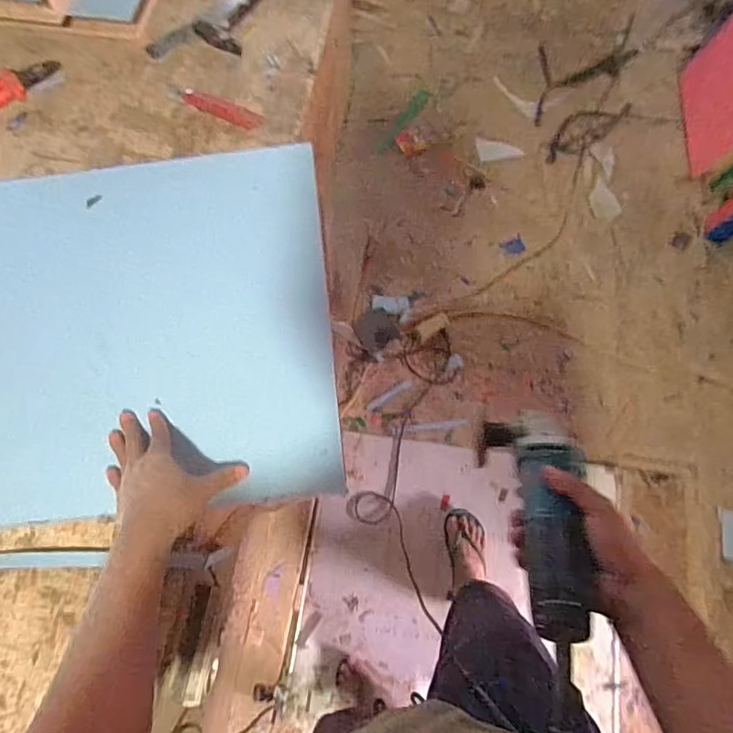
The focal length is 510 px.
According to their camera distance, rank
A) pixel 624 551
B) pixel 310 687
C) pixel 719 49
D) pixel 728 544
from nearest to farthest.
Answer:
1. pixel 624 551
2. pixel 310 687
3. pixel 728 544
4. pixel 719 49

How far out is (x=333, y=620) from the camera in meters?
1.272

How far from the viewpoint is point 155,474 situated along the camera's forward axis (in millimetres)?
521

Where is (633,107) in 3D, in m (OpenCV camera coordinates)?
(0.876, -0.848, 1.802)

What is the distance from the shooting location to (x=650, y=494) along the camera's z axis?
1332mm

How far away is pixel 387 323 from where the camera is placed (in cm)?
156.5

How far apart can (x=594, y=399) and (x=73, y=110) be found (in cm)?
138.1

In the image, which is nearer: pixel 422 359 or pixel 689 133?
pixel 422 359

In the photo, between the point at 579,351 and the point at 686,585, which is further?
the point at 579,351

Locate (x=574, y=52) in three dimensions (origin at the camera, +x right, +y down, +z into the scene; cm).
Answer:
(69.8, -105.8, 184.9)

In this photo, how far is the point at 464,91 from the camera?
188.8cm

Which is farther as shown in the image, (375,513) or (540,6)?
(540,6)

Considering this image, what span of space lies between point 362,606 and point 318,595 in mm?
118

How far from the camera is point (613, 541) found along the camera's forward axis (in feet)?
1.574

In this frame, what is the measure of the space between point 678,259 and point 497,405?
700 millimetres

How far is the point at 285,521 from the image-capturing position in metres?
1.347

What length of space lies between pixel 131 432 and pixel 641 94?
196.2cm

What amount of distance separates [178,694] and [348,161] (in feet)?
5.414

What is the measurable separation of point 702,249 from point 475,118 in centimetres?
85.7

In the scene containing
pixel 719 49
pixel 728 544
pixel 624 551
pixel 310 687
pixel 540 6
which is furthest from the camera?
pixel 540 6

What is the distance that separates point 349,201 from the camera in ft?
5.756

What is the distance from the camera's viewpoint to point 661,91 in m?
1.796

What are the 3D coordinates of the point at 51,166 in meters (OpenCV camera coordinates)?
(-0.502, -0.316, 0.799)
